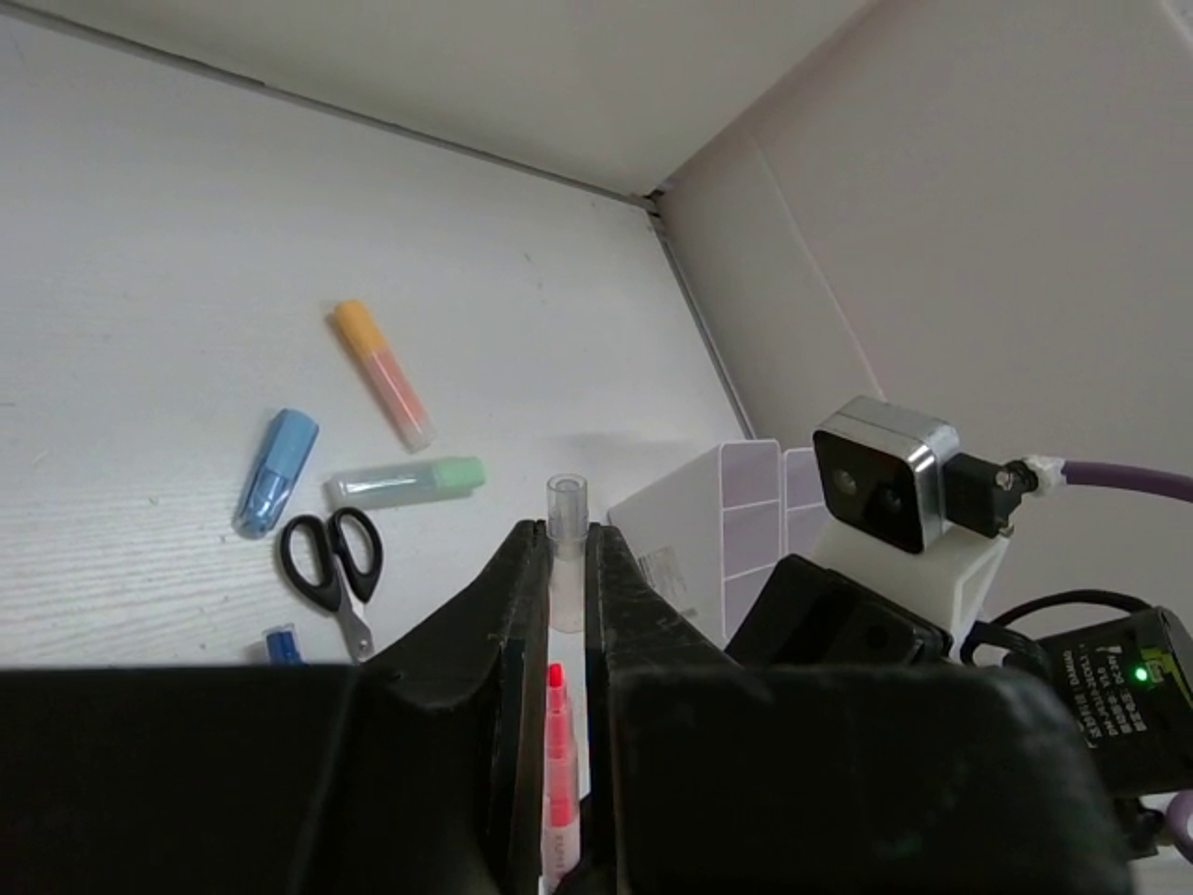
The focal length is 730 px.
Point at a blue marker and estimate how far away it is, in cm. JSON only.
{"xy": [276, 472], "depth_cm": 43.8}
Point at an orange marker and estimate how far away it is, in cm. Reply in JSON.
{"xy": [377, 370], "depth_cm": 52.4}
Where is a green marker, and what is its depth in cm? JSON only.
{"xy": [407, 481], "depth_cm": 49.9}
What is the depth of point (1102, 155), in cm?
68.3
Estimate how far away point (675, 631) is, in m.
0.089
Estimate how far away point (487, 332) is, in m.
0.640
